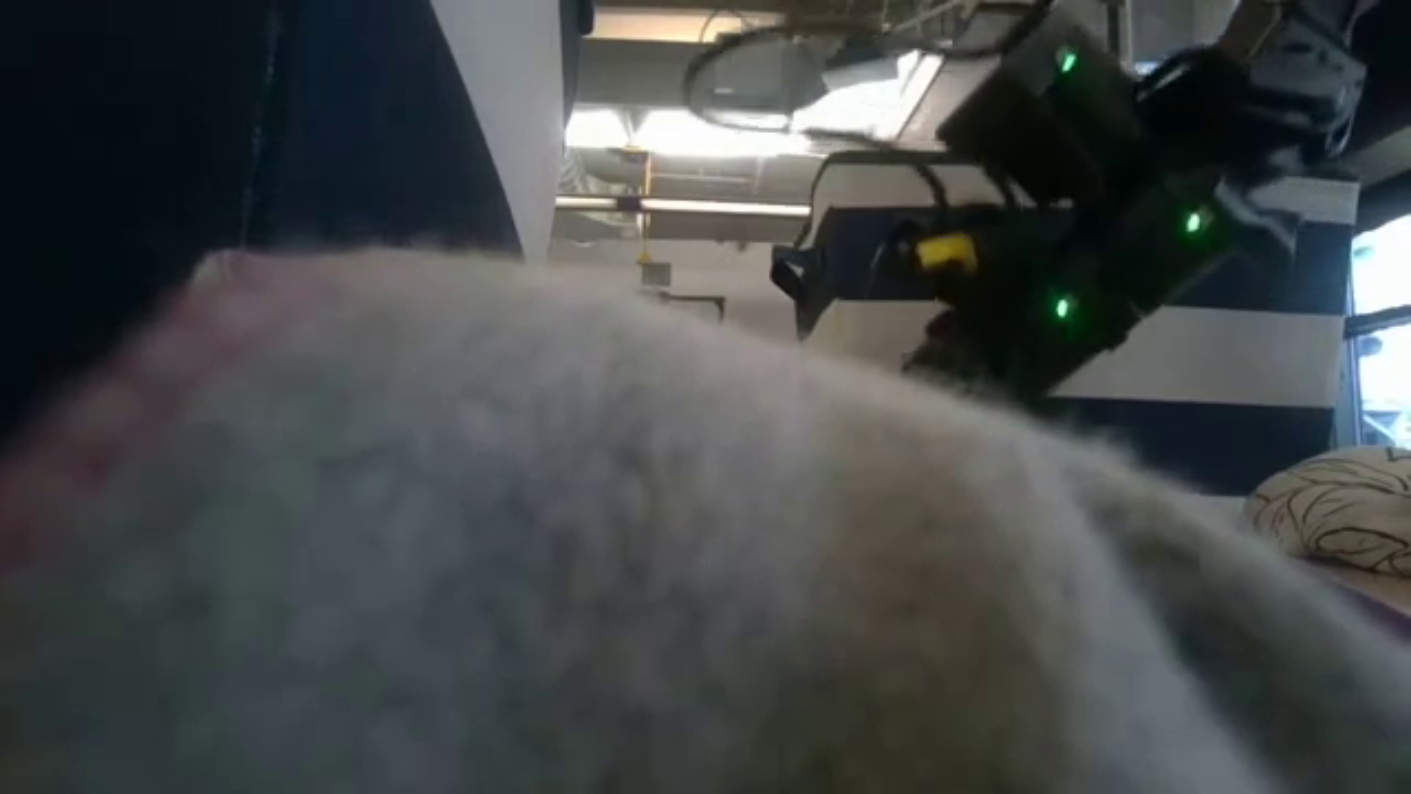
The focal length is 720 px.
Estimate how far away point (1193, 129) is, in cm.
32.3
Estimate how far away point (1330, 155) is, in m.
0.31
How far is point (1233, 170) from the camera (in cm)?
31.7
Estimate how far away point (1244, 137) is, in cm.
30.5
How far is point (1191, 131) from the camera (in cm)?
32.5
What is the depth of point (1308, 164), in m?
0.31
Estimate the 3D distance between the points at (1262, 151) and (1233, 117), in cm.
1.9
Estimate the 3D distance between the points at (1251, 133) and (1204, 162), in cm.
2.1
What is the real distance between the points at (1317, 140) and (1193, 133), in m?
0.05
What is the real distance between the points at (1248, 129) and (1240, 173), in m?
0.02
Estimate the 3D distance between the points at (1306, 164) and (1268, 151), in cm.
1.9
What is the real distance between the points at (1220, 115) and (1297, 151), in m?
0.04
